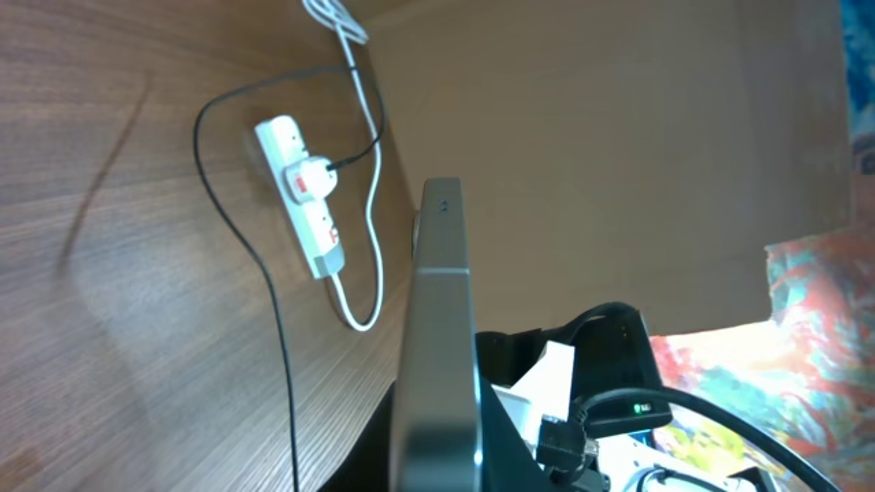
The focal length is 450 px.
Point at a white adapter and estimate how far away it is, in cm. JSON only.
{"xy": [305, 179], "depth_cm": 50.8}
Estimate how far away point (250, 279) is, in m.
0.462
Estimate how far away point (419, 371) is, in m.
0.068
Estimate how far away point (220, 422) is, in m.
0.393
